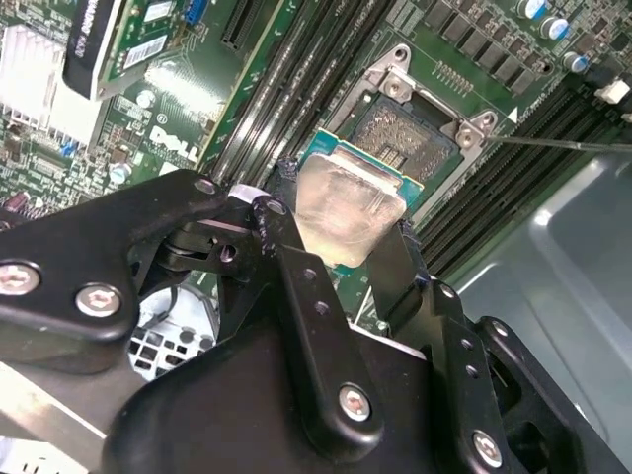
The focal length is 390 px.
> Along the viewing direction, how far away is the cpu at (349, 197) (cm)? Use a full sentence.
Along the camera's viewing axis, the cpu at (349, 197) is 14.3 cm out.
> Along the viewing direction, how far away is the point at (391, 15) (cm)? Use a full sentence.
Along the camera's viewing axis, the point at (391, 15) is 16.9 cm out.
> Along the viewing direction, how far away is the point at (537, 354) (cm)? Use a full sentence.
Along the camera's viewing axis, the point at (537, 354) is 18.7 cm out.
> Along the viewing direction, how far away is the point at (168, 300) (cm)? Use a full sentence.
Along the camera's viewing axis, the point at (168, 300) is 28.5 cm out.
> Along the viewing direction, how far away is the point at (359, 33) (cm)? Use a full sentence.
Along the camera's viewing axis, the point at (359, 33) is 17.2 cm out.
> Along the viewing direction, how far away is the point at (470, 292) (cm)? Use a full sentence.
Along the camera's viewing axis, the point at (470, 292) is 24.4 cm out.
